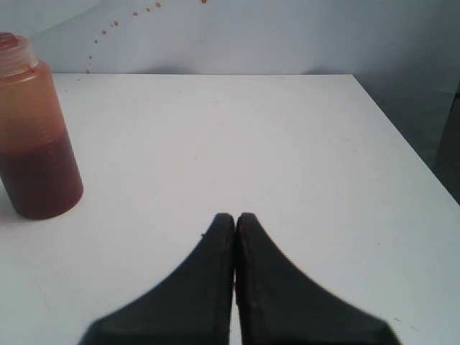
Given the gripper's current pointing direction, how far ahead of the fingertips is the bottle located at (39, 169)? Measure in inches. 8.6
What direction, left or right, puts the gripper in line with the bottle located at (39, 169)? left
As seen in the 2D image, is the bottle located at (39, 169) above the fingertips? yes
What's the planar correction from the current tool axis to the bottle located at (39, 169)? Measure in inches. 7.2 left and 2.2 down
